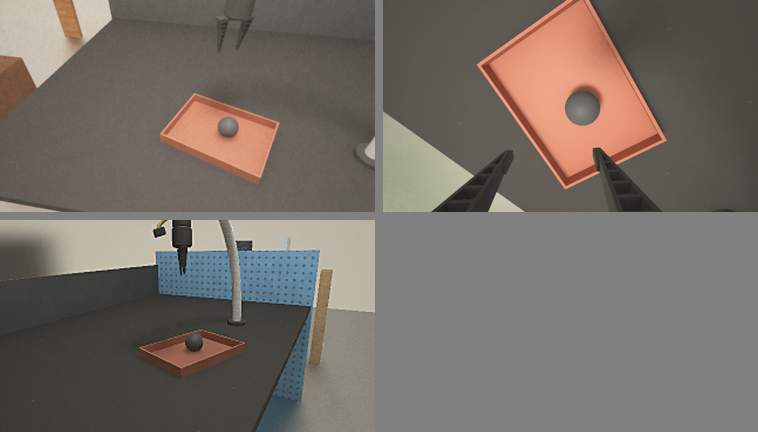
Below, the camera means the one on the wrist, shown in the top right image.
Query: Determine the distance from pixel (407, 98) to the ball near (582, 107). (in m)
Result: 0.394 meters
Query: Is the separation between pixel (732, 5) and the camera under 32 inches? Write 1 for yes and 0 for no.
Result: 1
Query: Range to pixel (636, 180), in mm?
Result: 455 millimeters
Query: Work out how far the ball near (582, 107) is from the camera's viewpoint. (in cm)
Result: 34.9 centimeters
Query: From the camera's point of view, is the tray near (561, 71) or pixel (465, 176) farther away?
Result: pixel (465, 176)
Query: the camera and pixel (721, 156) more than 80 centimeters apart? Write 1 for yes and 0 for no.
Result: 0
